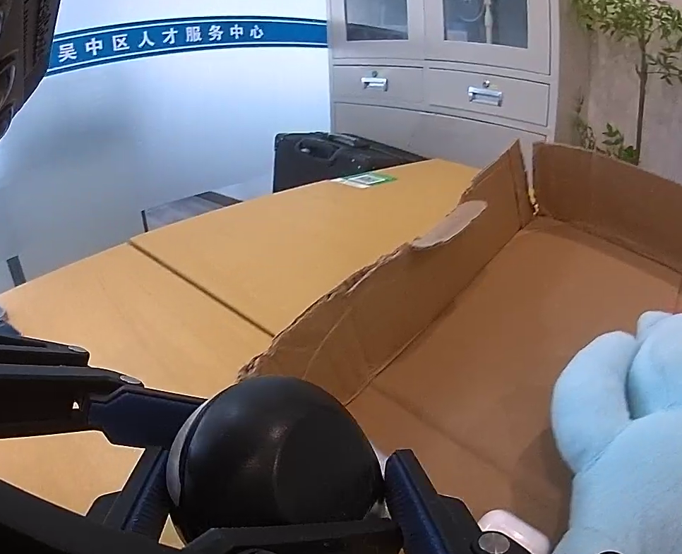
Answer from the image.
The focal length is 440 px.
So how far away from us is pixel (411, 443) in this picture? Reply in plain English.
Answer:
Seen from the camera, pixel (411, 443) lies at a depth of 22.4 cm.
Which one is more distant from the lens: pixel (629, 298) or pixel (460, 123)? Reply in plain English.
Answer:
Out of pixel (629, 298) and pixel (460, 123), the one further from the camera is pixel (460, 123).
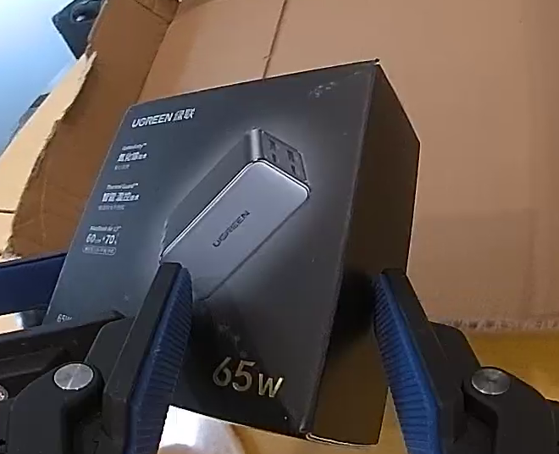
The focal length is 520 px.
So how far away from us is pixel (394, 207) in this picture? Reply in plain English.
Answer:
Seen from the camera, pixel (394, 207) lies at a depth of 14.4 cm.
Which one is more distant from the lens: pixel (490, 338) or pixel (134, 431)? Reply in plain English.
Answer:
Out of pixel (490, 338) and pixel (134, 431), the one further from the camera is pixel (490, 338).
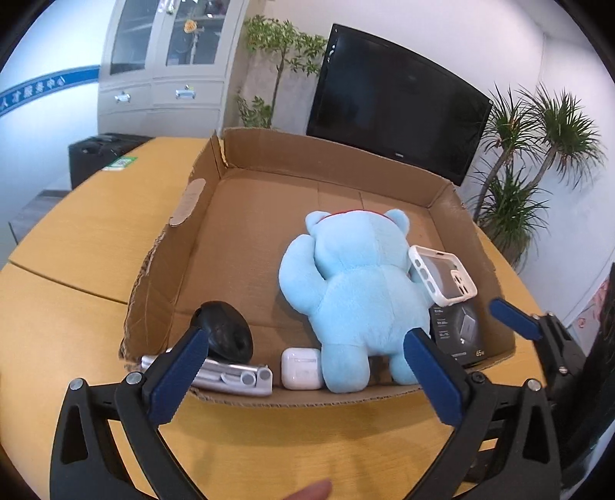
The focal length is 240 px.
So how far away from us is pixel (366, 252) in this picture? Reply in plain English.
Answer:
Seen from the camera, pixel (366, 252) lies at a depth of 21.7 cm.
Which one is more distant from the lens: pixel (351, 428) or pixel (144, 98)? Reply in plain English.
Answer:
Out of pixel (351, 428) and pixel (144, 98), the one further from the camera is pixel (144, 98).
